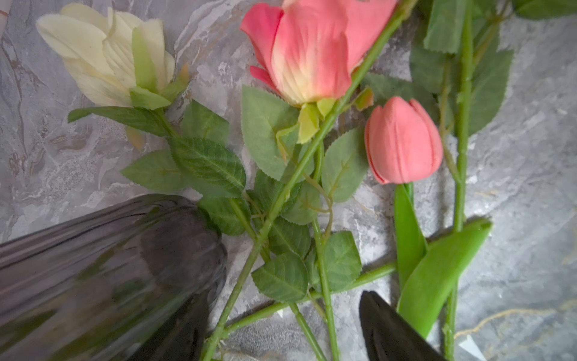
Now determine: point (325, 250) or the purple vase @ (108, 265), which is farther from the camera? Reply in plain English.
Point (325, 250) is the more distant one.

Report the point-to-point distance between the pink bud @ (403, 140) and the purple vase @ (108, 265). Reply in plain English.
The distance is about 147 millimetres.

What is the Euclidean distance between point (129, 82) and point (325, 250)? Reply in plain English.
I get 167 millimetres.

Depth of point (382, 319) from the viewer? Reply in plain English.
About 74 millimetres.

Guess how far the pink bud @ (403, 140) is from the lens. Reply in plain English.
Around 100 millimetres.

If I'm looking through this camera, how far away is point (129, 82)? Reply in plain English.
Looks like 134 millimetres.

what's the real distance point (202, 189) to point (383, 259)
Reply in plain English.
I'd say 132 millimetres.

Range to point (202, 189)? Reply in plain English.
138 millimetres.

